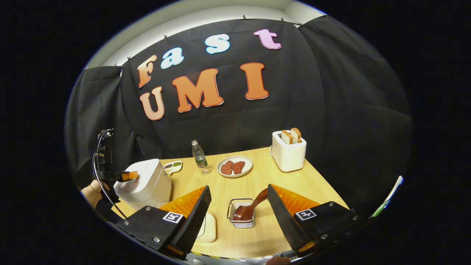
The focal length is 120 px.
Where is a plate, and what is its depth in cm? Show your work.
Pixel: (236, 158)
Endpoints: (217, 171), (252, 162)
Size in pixels = √((252 - 217)² + (171 - 162)²) = 36 px
True size ≈ 20.1 cm
Depth = focal length × true size / size in pixels = 120 × 20.1 / 36 = 67.0 cm
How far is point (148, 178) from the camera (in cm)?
31.5
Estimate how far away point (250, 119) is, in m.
0.82
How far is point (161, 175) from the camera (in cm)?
42.9
